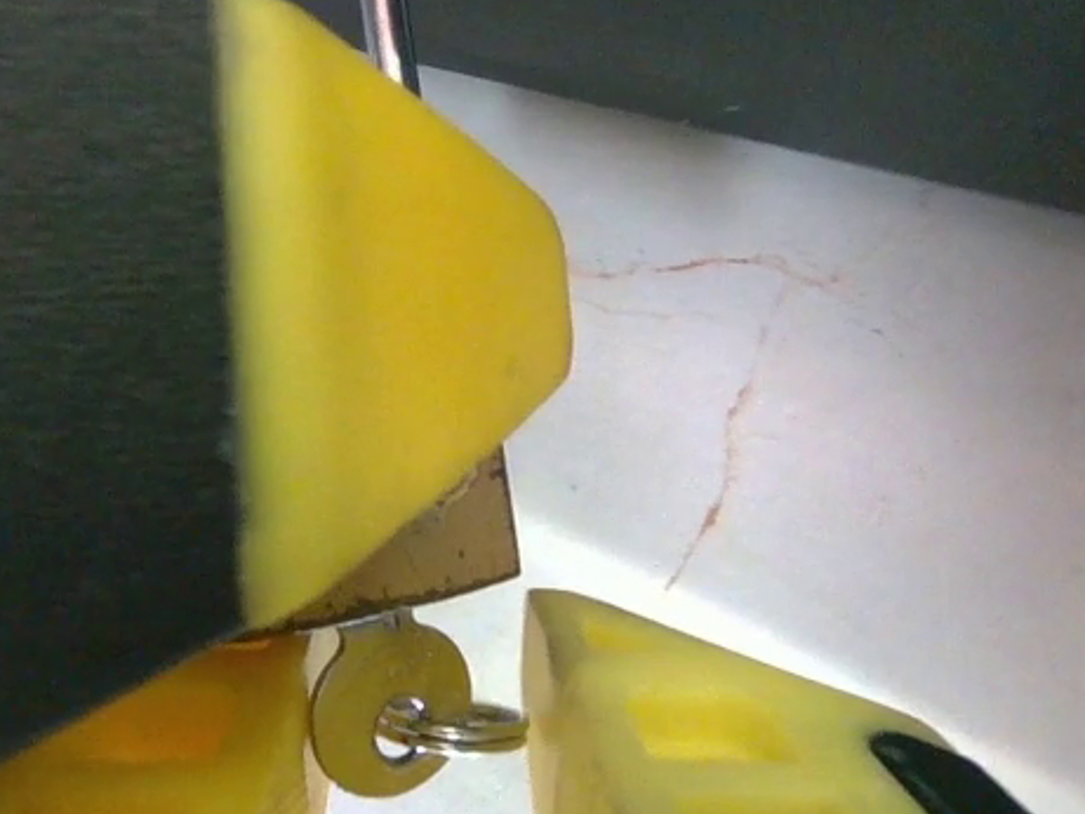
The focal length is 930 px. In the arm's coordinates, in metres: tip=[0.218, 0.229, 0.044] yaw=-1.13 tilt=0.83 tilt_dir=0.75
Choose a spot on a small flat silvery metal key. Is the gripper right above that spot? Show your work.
Small flat silvery metal key: at (351, 718)
Going straight down, the gripper lands at: (434, 633)
Offset right in the image ≈ -0.002 m
Offset up in the image ≈ -0.007 m
Image right, in the arm's axes = (cos(yaw), sin(yaw)) = (cos(-1.13), sin(-1.13)) = (0.427, -0.904)
Image up, in the arm's axes = (-sin(yaw), cos(yaw)) = (0.904, 0.427)
Move = offset right × image right + offset up × image up = -0.002 × (0.427, -0.904) + (-0.007) × (0.904, 0.427) = (-0.007, -0.001) m
Target = tip + move = (0.218, 0.229) + (-0.007, -0.001) = (0.211, 0.228) m
Length of the move = √((-0.007)² + (-0.001)²) = 0.007 m
Lined up (within 0.02 m)? 0.007 < 0.02, so yes
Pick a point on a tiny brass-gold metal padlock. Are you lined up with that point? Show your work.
Tiny brass-gold metal padlock: at (438, 563)
Going straight down, the gripper lands at: (434, 633)
Offset right in the image ≈ 0.007 m
Offset up in the image ≈ 0.006 m
Image right, in the arm's axes = (cos(yaw), sin(yaw)) = (cos(-1.13), sin(-1.13)) = (0.427, -0.904)
Image up, in the arm's axes = (-sin(yaw), cos(yaw)) = (0.904, 0.427)
Move = offset right × image right + offset up × image up = 0.007 × (0.427, -0.904) + 0.006 × (0.904, 0.427) = (0.008, -0.004) m
Target = tip + move = (0.218, 0.229) + (0.008, -0.004) = (0.226, 0.225) m
Length of the move = √(0.008² + (-0.004)²) = 0.009 m
Lined up (within 0.02 m)? 0.009 < 0.02, so yes
